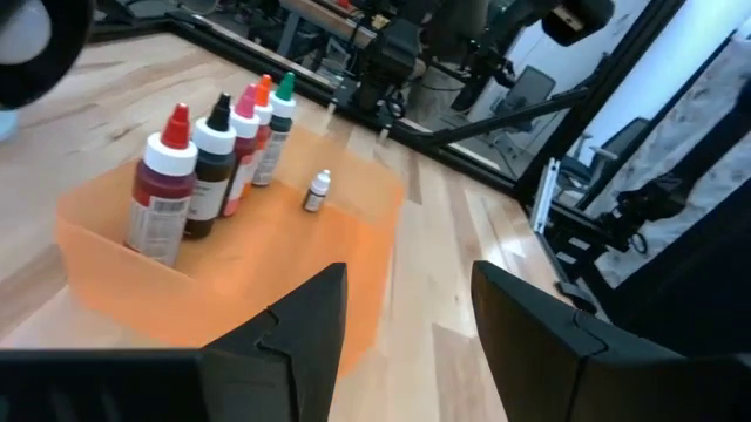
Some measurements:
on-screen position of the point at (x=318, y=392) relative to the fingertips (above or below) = below
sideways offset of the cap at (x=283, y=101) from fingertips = 4 inches left
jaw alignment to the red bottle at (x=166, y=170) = 5 inches left and 0 inches up
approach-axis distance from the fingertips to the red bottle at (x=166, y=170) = 5 inches
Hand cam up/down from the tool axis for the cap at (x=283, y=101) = up
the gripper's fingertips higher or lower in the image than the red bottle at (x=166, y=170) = lower
